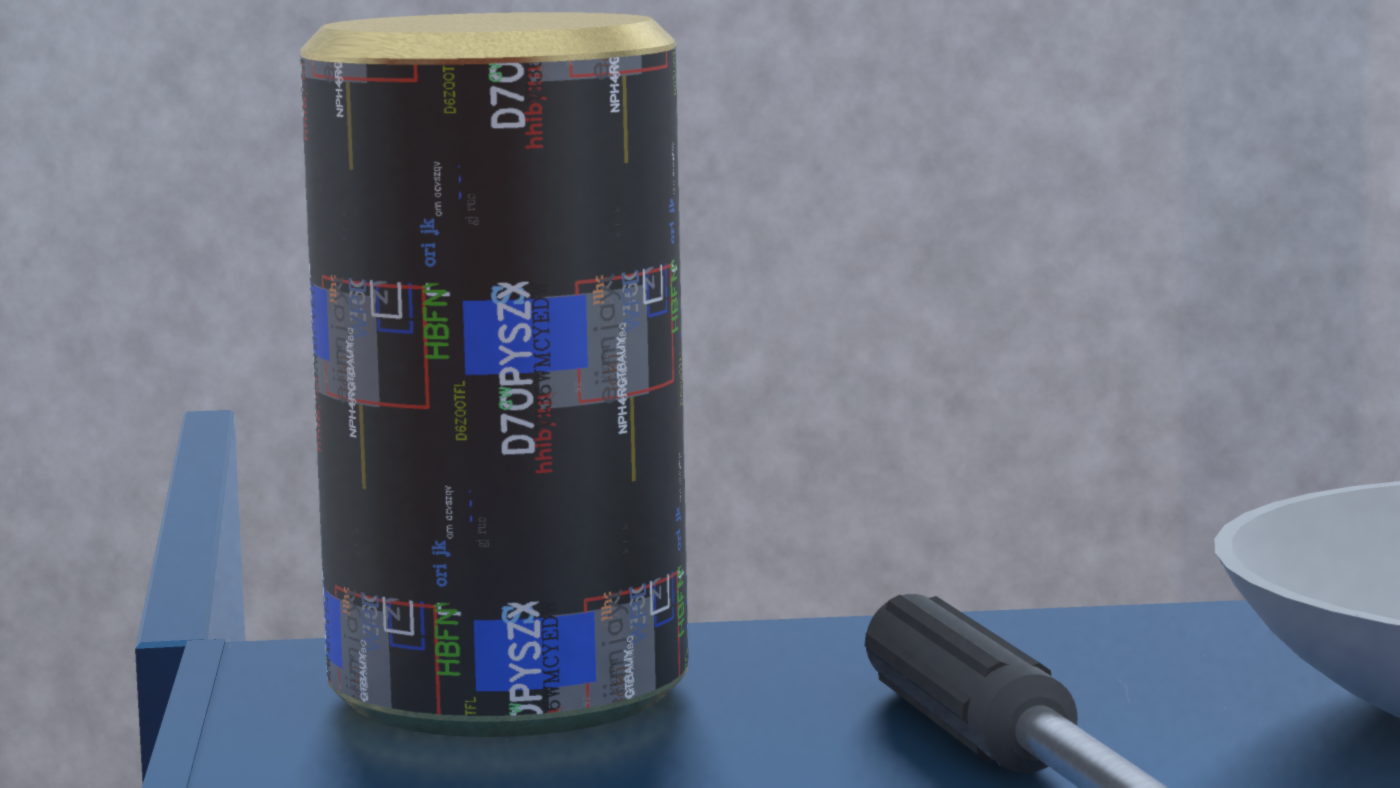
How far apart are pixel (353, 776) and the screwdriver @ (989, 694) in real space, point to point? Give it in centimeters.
10.7 cm
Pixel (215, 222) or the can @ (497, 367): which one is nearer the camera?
The can @ (497, 367)
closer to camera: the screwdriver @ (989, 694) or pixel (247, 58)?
The screwdriver @ (989, 694)
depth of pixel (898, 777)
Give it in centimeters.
49.3 cm
